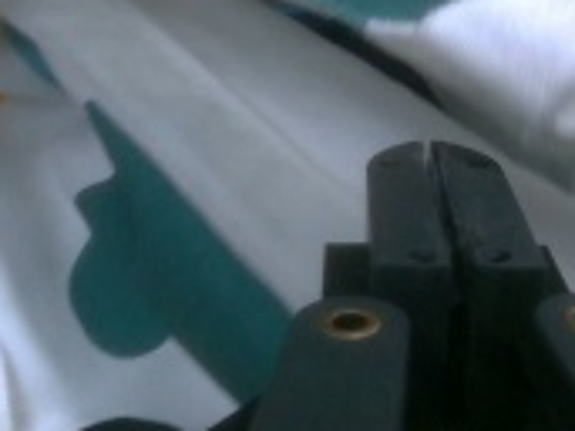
Can you tell how far point (479, 321) is from the camera (centimeters)?
Answer:
Approx. 7.6 centimeters.
I'm trying to figure out how much farther back point (65, 392) is than point (448, 405). Any idea (centimeters)?
Answer:
Approx. 15.1 centimeters.
Need depth of point (536, 267) from the camera. [centimeters]
Answer:
Approx. 7.5 centimeters.
Please tell me the depth of point (539, 287) as seen from the camera. [centimeters]
Answer:
Approx. 7.6 centimeters.
Give the depth of point (502, 294) relative to the camera. [centimeters]
Answer:
Approx. 7.6 centimeters.
